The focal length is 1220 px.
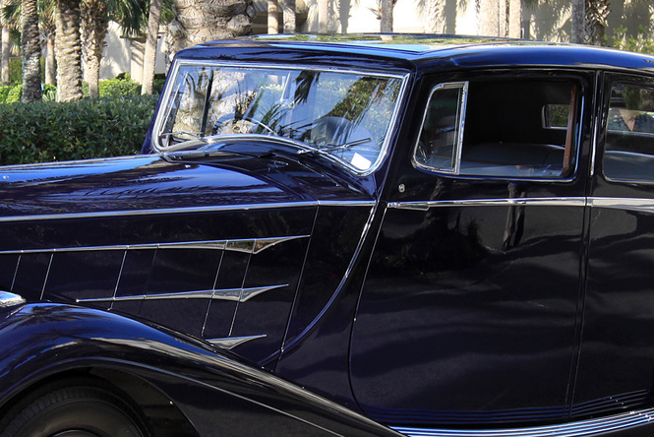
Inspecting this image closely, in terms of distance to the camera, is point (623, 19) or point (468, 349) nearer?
point (468, 349)

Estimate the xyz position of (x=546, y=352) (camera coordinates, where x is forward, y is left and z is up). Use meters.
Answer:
(4.74, -0.84, -0.52)

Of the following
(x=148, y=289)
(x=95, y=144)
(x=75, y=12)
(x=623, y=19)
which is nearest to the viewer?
(x=148, y=289)

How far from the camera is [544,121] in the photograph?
483cm

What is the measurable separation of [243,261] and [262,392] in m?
0.51

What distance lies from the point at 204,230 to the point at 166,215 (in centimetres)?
14

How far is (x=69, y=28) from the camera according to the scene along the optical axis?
28308 mm

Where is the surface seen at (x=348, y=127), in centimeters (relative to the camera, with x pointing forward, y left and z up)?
(447, -8, 33)

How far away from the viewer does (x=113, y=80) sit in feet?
159

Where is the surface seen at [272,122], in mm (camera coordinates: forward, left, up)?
(4709, 210, 368)

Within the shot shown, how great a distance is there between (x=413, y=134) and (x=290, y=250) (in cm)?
65

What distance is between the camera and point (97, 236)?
3822 mm

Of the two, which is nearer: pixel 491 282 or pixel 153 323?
pixel 153 323

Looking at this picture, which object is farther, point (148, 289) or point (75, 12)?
point (75, 12)

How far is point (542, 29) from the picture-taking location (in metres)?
40.8

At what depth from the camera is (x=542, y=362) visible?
15.5 feet

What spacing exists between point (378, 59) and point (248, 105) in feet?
2.03

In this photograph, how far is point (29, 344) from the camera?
325cm

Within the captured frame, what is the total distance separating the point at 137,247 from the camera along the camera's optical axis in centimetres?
388

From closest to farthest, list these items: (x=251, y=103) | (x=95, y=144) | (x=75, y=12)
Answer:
(x=251, y=103), (x=95, y=144), (x=75, y=12)

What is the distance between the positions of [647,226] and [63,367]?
2.72 m

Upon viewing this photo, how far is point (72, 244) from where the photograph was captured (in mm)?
3776

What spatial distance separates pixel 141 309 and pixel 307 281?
1.92 feet
